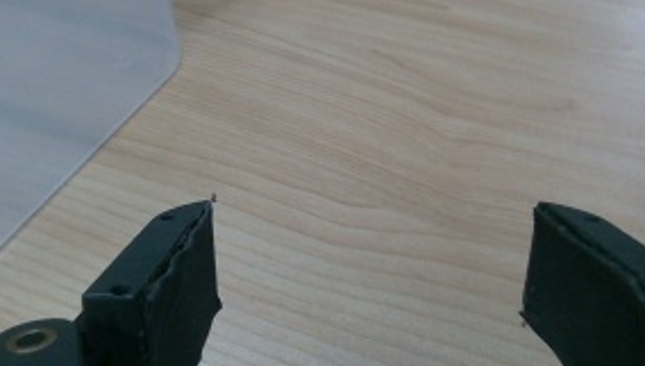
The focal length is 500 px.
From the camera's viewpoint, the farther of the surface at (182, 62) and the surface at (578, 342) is the surface at (182, 62).
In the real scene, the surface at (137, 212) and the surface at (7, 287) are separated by 0.047 metres, point to point.
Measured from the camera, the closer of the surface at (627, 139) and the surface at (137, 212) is the surface at (137, 212).
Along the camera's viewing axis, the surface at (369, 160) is 0.202 metres out.
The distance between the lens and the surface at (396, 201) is 0.188 metres.
